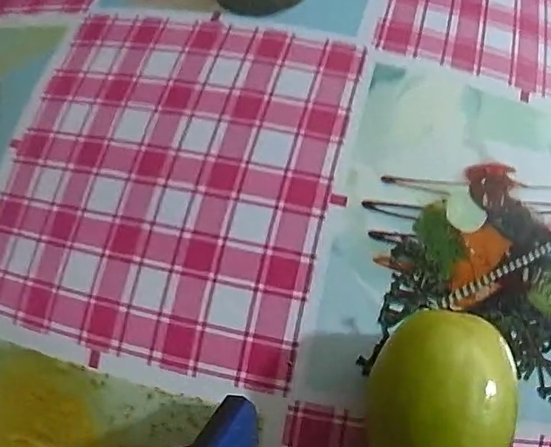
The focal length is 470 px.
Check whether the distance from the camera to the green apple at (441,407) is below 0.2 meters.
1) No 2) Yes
2) Yes
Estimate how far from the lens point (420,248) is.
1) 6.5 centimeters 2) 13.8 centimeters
2) 13.8 centimeters
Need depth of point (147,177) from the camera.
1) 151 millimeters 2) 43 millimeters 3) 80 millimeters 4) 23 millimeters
1) 151 millimeters
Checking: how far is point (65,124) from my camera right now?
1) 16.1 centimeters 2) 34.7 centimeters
1) 16.1 centimeters
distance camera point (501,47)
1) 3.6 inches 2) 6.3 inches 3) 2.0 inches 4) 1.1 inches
2) 6.3 inches
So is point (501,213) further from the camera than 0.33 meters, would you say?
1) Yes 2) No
2) No
